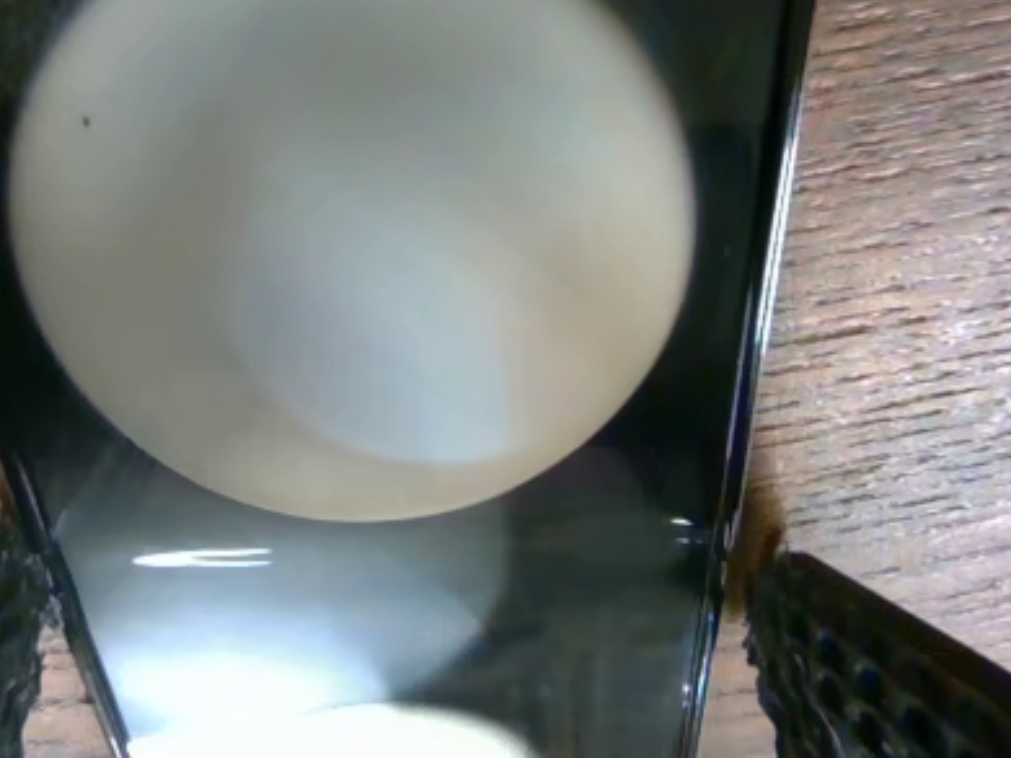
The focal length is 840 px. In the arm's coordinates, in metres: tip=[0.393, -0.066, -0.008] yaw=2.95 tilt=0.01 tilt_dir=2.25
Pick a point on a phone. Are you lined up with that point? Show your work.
Phone: pixel (513, 614)
Where the gripper would land: (406, 590)
Error right in the picture ≈ 0.013 m
Error up in the picture ≈ -0.002 m
Picture right, in the arm's axes = (cos(yaw), sin(yaw)) = (cos(2.95), sin(2.95)) = (-0.982, 0.190)
Picture up, in the arm's axes = (-sin(yaw), cos(yaw)) = (-0.190, -0.982)
Move = error right × picture right + error up × picture up = 0.013 × (-0.982, 0.190) + (-0.002) × (-0.190, -0.982) = (-0.012, 0.004) m
Goal = tip + move = (0.393, -0.066) + (-0.012, 0.004) = (0.381, -0.062) m
Distance to move = √((-0.012)² + 0.004²) = 0.013 m
Lined up (within 0.02 m)? 0.013 < 0.02, so yes
